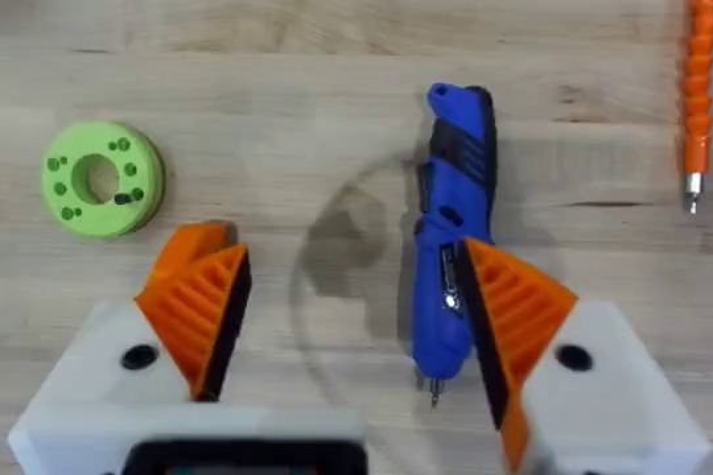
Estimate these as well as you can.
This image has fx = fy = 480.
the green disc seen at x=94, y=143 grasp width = 92 mm
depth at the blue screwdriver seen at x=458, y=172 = 326 mm
